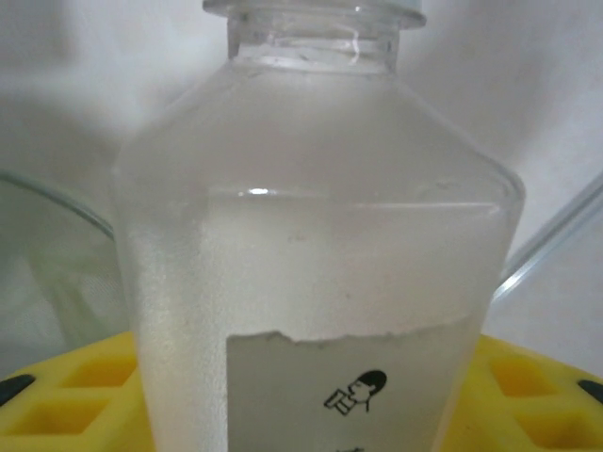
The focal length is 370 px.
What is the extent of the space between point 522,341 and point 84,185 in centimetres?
77.1

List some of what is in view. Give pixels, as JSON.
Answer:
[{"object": "frosted clear bottle", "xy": [311, 282]}]

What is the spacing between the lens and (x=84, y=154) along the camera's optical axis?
13.45 inches

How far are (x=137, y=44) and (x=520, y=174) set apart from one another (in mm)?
545

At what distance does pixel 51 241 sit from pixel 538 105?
1.871 feet

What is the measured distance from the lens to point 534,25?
40.3 cm

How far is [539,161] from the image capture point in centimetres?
55.6

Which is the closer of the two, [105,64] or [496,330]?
[105,64]

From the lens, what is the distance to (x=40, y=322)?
29.5 cm

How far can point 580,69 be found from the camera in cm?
46.4

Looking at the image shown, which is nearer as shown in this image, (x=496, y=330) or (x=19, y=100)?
(x=19, y=100)

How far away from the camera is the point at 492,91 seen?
0.442 metres

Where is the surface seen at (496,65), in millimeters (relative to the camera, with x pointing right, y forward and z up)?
(225, 420, 183)

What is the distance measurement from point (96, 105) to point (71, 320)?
0.601 ft

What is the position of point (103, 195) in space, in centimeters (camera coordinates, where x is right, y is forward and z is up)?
(-20.0, 37.2, 2.9)

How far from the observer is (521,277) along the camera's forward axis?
28.43 inches

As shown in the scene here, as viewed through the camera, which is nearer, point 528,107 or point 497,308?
point 528,107

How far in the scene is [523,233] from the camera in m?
0.673
